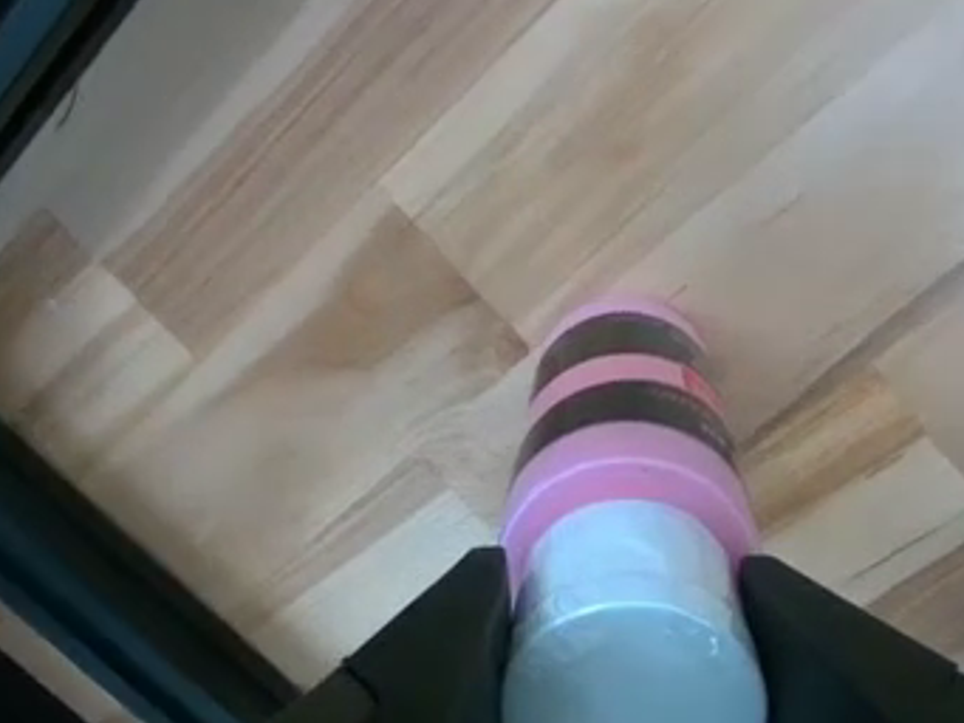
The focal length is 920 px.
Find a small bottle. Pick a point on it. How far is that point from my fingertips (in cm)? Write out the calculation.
Where the fingertips would meet: at (621, 592), depth ~ 11.0 cm
Small bottle: at (631, 679), depth ~ 8.7 cm
Forward = object depth - fingertip depth = 8.7 - 11.0 = -2.3 cm
Right of the fingertips ~ -0.1 cm
Down from the fingertips ~ 0.4 cm
Straight-line distance = sqrt(forward**2 + right**2 + down**2) = sqrt((-2.3)**2 + (-0.1)**2 + 0.4**2) = 2.3 cm
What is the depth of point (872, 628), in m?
0.08
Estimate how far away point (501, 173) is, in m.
0.17
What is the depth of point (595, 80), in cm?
16.1
